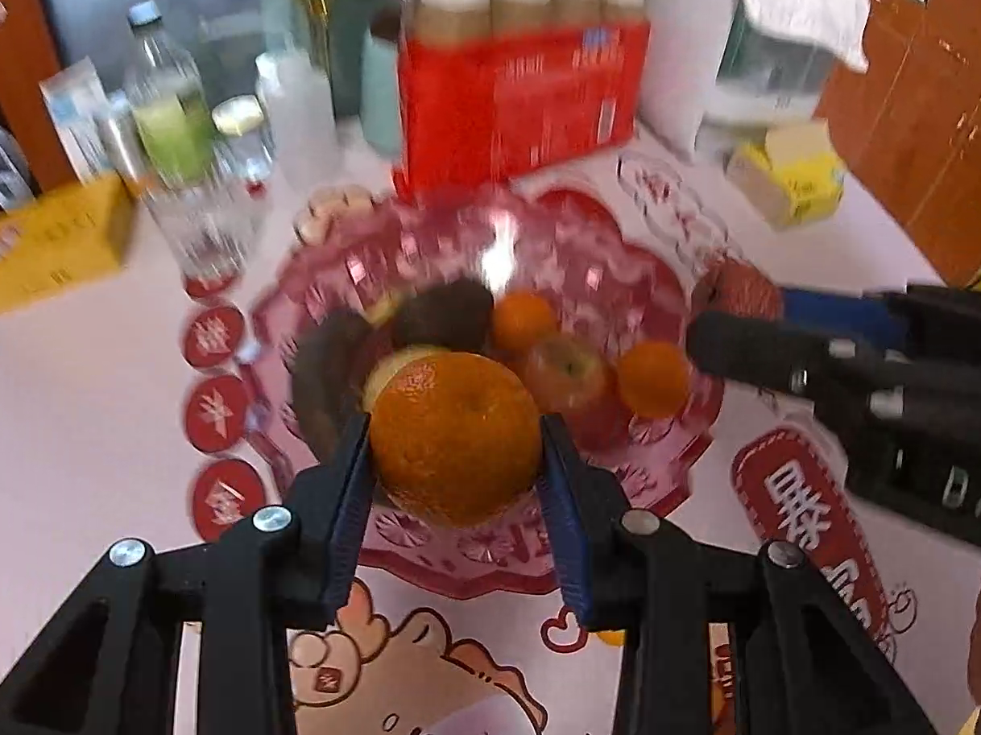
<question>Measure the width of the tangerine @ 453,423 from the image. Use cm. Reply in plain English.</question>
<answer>3.5 centimetres or so.</answer>
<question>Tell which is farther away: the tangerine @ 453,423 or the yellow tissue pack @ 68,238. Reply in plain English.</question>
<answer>It's the yellow tissue pack.</answer>
